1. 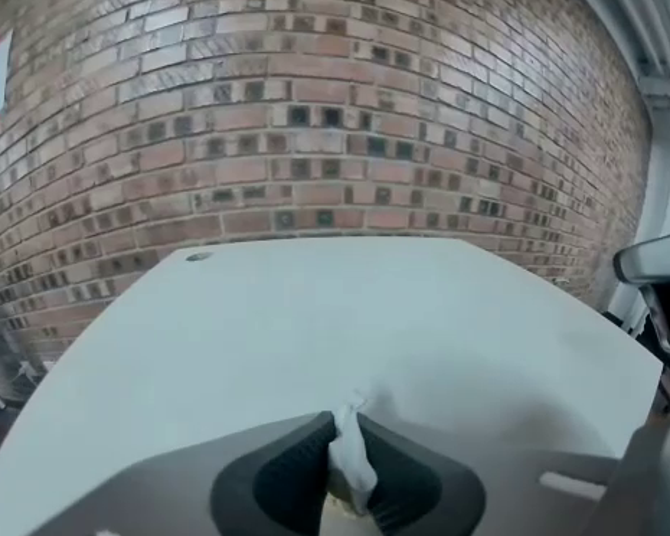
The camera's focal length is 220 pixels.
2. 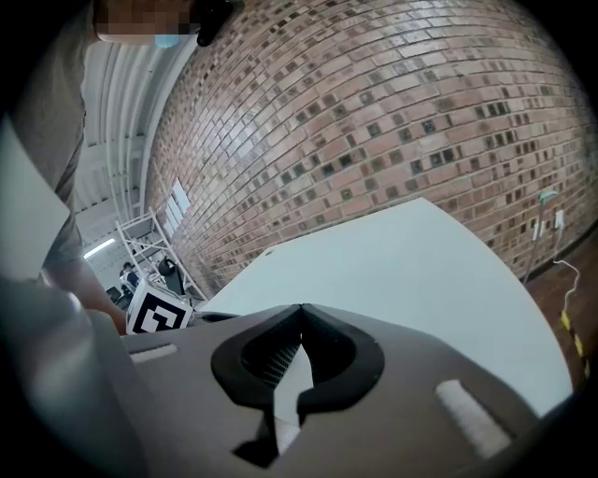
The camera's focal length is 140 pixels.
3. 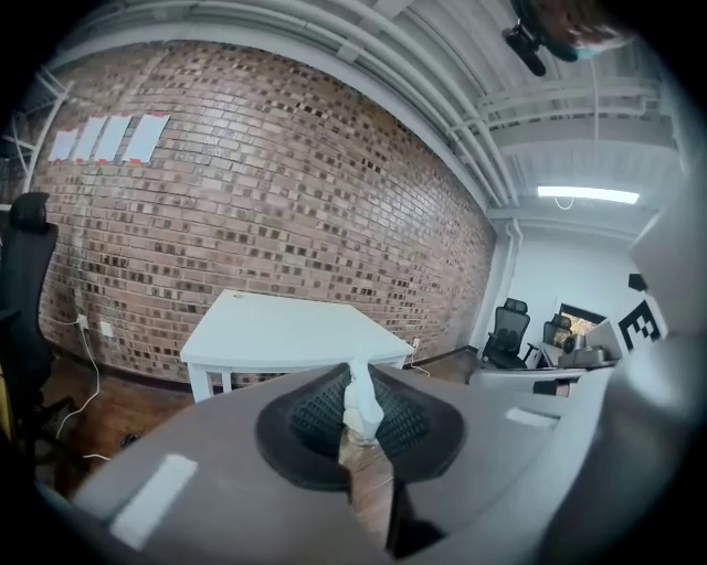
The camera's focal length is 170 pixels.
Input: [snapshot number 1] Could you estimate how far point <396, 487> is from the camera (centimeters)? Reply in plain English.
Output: 5.6 cm or so.
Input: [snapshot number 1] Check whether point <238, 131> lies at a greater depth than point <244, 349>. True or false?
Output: true
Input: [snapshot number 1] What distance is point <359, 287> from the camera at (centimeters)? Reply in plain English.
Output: It's about 30.2 cm away.
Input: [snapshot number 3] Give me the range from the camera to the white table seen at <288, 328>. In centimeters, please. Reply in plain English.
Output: It's about 59.5 cm away.
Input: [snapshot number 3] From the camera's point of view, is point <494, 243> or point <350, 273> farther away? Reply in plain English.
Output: I think point <494, 243>.
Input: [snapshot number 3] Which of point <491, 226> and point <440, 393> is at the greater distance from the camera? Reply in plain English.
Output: Point <491, 226> lies farther out.
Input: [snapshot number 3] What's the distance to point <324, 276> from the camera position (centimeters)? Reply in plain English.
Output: It's 104.9 cm away.
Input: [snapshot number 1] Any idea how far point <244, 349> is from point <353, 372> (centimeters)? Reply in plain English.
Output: Straight line: 10.2 cm.
